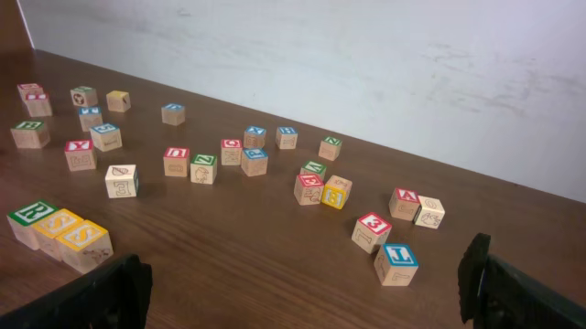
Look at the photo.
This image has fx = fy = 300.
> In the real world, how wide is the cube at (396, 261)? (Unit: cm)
Approx. 4.3 centimeters.
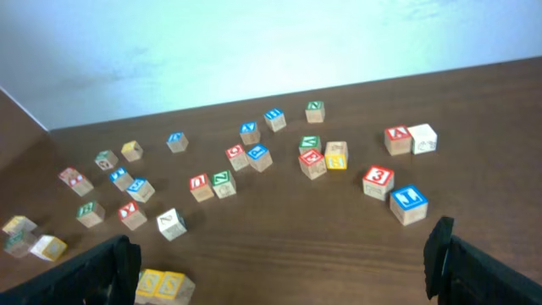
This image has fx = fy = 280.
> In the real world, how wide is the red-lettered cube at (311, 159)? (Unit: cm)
Approx. 4.0 centimeters.
